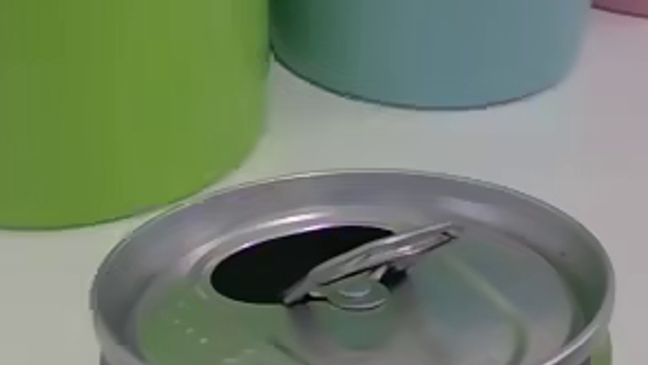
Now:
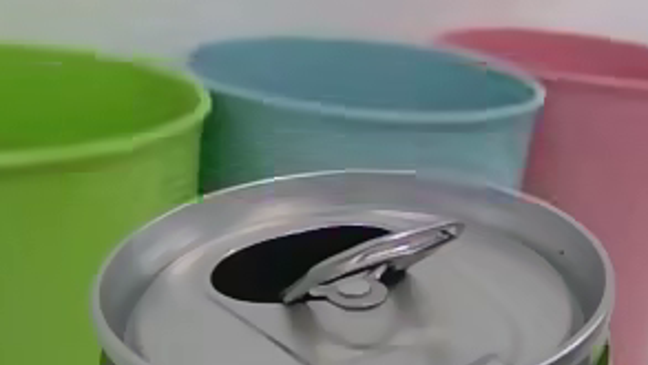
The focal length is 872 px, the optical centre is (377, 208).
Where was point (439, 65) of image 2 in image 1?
out of view
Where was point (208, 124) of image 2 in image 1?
out of view
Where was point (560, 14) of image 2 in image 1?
out of view
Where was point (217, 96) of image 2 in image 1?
out of view
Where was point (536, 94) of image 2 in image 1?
out of view
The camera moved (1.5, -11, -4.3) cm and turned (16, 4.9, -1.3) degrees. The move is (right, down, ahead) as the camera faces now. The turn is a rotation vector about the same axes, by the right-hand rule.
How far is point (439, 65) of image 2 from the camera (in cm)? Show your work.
Match in image 1: out of view, so can't triangulate
Estimated depth ≈ 46.2 cm
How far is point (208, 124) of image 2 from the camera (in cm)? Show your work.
Match in image 1: out of view, so can't triangulate
Estimated depth ≈ 35.2 cm
